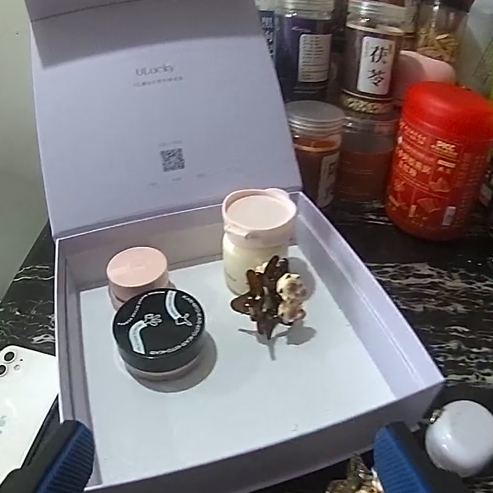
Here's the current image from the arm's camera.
If the black jar located at (x=163, y=336) and the brown hair clip swapped places, which way would the brown hair clip have to move across the image, left or right? Answer: left
Listing them right to left as the camera sees them, which should I name first, the brown hair clip or the small pink-capped jar located at (x=138, y=275)? Answer: the brown hair clip
Which way should the black jar located at (x=163, y=336) be pushed to move it toward the nearest side edge of the photo, left or right? Answer: left
If the image were mistakenly rotated a full 360 degrees, which side of centre would the small pink-capped jar located at (x=138, y=275) land on, right or left? Answer: left
After mirroring the image top-to-bottom, which would appear higher, the cream bottle located at (x=254, y=242) or the black jar located at (x=163, y=336)? Answer: the black jar
